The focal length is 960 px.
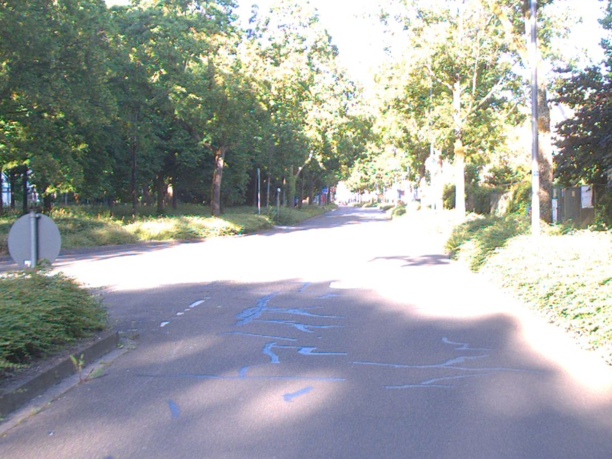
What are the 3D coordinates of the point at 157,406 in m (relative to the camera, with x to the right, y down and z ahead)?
(-1.06, 1.22, 7.06)

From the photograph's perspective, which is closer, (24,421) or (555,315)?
(24,421)

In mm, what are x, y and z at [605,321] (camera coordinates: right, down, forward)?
(3154, 928, 9992)

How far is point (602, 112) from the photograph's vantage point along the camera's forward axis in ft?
96.1

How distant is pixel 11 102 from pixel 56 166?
28.2 feet

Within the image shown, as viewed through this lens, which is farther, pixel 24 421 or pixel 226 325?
pixel 226 325

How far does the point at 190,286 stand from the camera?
1621 centimetres

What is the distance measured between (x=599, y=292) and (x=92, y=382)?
17.0ft

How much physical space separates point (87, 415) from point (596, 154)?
25.0 metres

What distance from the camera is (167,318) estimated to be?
39.7ft

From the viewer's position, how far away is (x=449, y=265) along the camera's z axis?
21208 mm

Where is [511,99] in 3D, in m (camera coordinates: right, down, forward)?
(8.63, -5.20, 39.71)

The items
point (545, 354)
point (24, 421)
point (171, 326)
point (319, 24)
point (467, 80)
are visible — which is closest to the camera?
point (24, 421)

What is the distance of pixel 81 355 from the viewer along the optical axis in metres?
8.84

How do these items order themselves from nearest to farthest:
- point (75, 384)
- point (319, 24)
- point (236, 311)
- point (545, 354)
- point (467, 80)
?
1. point (75, 384)
2. point (545, 354)
3. point (236, 311)
4. point (467, 80)
5. point (319, 24)

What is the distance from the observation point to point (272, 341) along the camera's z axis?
10170mm

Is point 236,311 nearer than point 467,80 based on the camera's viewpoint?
Yes

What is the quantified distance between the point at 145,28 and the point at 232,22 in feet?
24.3

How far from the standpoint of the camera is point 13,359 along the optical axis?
777cm

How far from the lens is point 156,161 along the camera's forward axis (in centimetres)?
6272

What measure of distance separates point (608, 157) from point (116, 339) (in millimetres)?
21934

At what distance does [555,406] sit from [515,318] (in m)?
5.12

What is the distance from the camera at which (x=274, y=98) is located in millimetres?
51391
